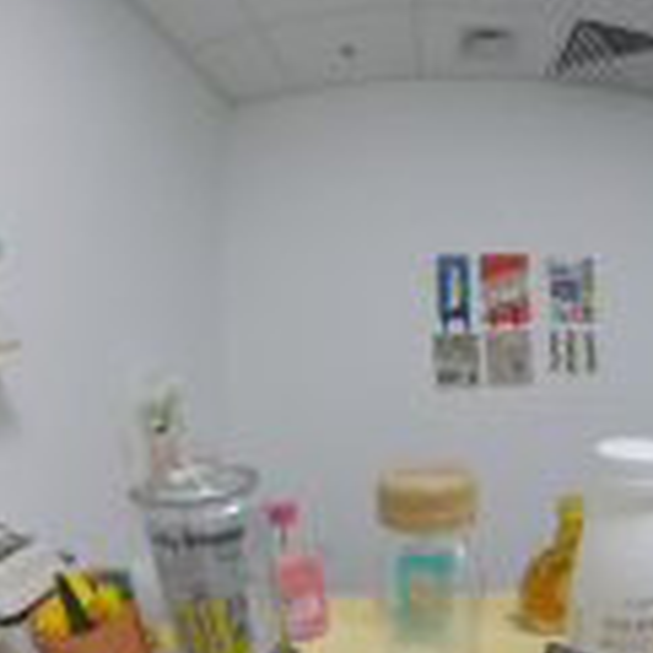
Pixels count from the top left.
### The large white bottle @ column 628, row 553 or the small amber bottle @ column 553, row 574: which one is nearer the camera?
the large white bottle

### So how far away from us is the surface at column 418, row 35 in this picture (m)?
approximately 1.676 meters

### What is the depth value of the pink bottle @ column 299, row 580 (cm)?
approximately 27.7 centimeters

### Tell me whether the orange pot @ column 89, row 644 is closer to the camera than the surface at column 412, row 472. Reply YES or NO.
NO

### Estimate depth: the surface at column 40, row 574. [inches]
approximately 25.8 inches

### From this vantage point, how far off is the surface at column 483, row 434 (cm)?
approximately 188.0 centimeters

